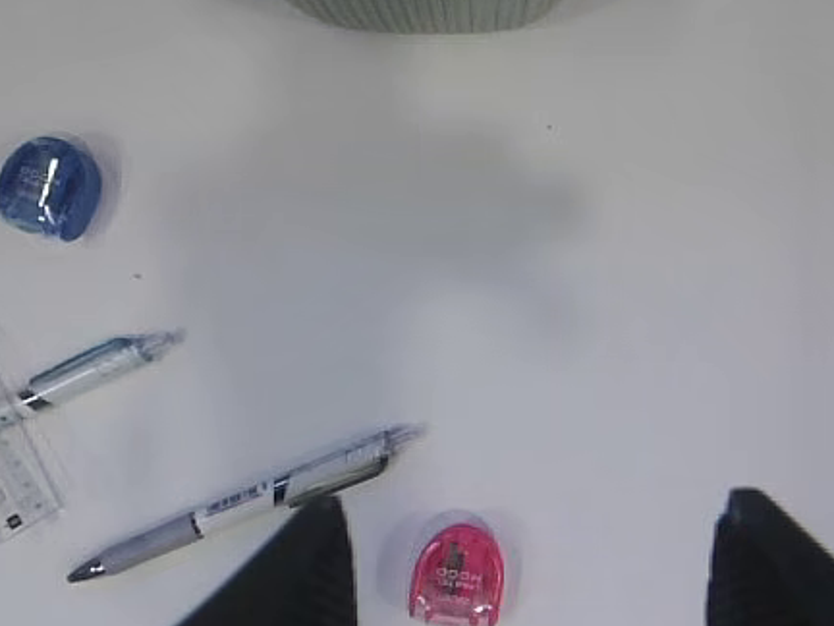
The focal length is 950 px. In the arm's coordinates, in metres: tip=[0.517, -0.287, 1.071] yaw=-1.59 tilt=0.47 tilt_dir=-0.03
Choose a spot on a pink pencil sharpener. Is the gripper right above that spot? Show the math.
Pink pencil sharpener: pixel (460, 569)
Where the gripper would land: (511, 406)
Gap right in the picture ≈ -0.021 m
Gap up in the picture ≈ -0.062 m
Picture right, in the arm's axes = (cos(yaw), sin(yaw)) = (cos(-1.59), sin(-1.59)) = (-0.019, -1.000)
Picture up, in the arm's axes = (-sin(yaw), cos(yaw)) = (1.000, -0.019)
Move = gap right * picture right + gap up * picture up = -0.021 * (-0.019, -1.000) + (-0.062) * (1.000, -0.019) = (-0.062, 0.022) m
New position = tip + move = (0.517, -0.287) + (-0.062, 0.022) = (0.455, -0.265) m
Length of the move = sqrt((-0.062)^2 + 0.022^2) = 0.066 m
Lined up (within 0.02 m)? 0.066 >= 0.02, so no
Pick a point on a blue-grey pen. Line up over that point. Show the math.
Blue-grey pen: pixel (361, 462)
Where the gripper would land: (511, 406)
Gap right in the picture ≈ -0.062 m
Gap up in the picture ≈ -0.021 m
Picture right, in the arm's axes = (cos(yaw), sin(yaw)) = (cos(-1.59), sin(-1.59)) = (-0.019, -1.000)
Picture up, in the arm's axes = (-sin(yaw), cos(yaw)) = (1.000, -0.019)
Move = gap right * picture right + gap up * picture up = -0.062 * (-0.019, -1.000) + (-0.021) * (1.000, -0.019) = (-0.020, 0.062) m
New position = tip + move = (0.517, -0.287) + (-0.020, 0.062) = (0.497, -0.225) m
Length of the move = sqrt((-0.020)^2 + 0.062^2) = 0.065 m
Lined up before the move (within 0.02 m)? 0.065 >= 0.02, so no
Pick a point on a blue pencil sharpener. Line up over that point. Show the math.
Blue pencil sharpener: pixel (49, 188)
Where the gripper would land: (511, 406)
Gap right in the picture ≈ -0.190 m
Gap up in the picture ≈ 0.092 m
Picture right, in the arm's axes = (cos(yaw), sin(yaw)) = (cos(-1.59), sin(-1.59)) = (-0.019, -1.000)
Picture up, in the arm's axes = (-sin(yaw), cos(yaw)) = (1.000, -0.019)
Move = gap right * picture right + gap up * picture up = -0.190 * (-0.019, -1.000) + 0.092 * (1.000, -0.019) = (0.096, 0.188) m
New position = tip + move = (0.517, -0.287) + (0.096, 0.188) = (0.613, -0.099) m
Length of the move = sqrt(0.096^2 + 0.188^2) = 0.211 m
Lined up before the move (within 0.02 m)? 0.211 >= 0.02, so no
